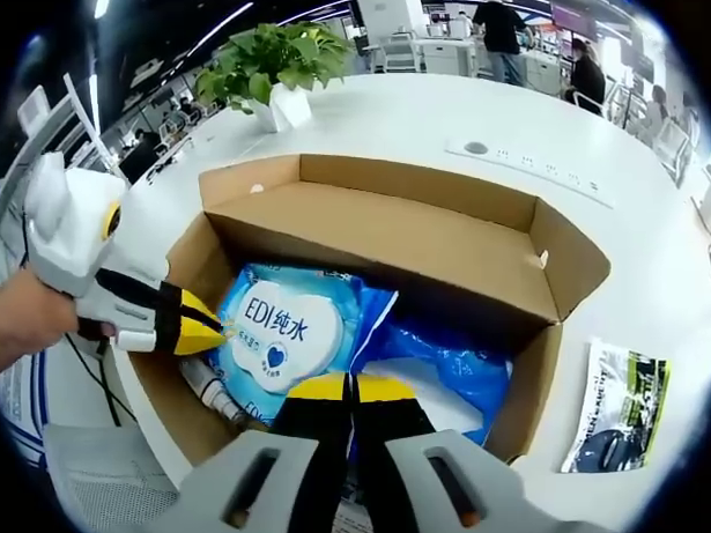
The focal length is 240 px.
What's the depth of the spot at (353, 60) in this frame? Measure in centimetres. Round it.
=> 351 centimetres.
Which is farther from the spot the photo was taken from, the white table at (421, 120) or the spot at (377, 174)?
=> The white table at (421, 120).
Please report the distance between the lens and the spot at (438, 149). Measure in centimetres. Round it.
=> 33 centimetres.
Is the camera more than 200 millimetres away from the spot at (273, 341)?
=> No.
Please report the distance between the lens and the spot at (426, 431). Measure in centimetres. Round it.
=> 6 centimetres.
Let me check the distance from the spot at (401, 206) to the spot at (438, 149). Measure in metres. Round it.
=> 0.18 metres.
